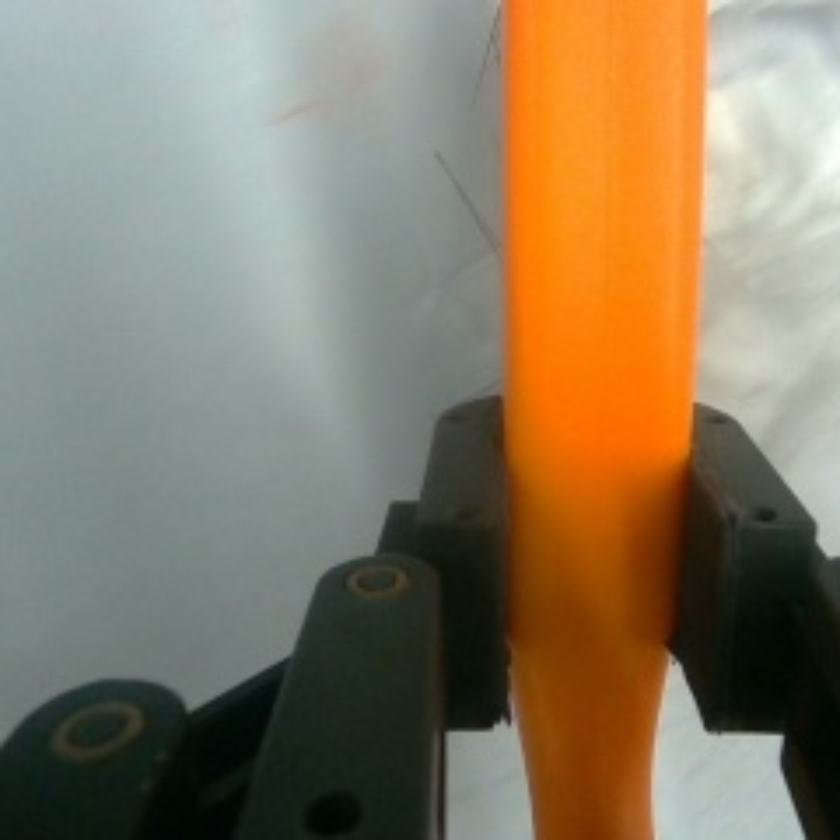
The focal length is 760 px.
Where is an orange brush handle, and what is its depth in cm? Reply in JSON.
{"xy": [603, 57], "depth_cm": 7.8}
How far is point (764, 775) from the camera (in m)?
0.167
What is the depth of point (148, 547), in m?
0.155
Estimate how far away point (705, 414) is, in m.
0.109
